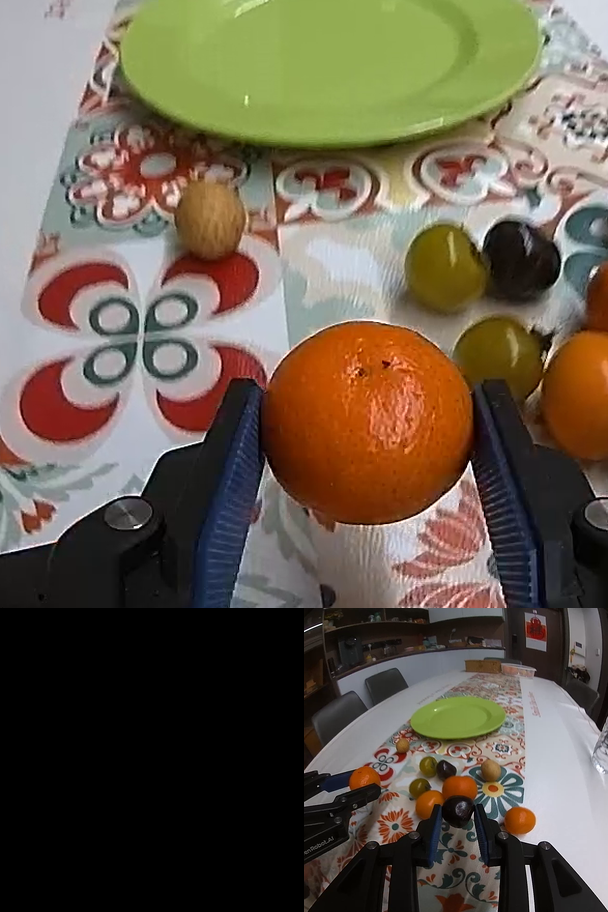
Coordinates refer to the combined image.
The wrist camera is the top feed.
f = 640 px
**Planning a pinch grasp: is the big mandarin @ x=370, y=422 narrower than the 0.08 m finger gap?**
Yes

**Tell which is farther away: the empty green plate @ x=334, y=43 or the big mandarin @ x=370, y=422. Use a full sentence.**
Seen from the camera, of the empty green plate @ x=334, y=43 and the big mandarin @ x=370, y=422 the further one is the empty green plate.

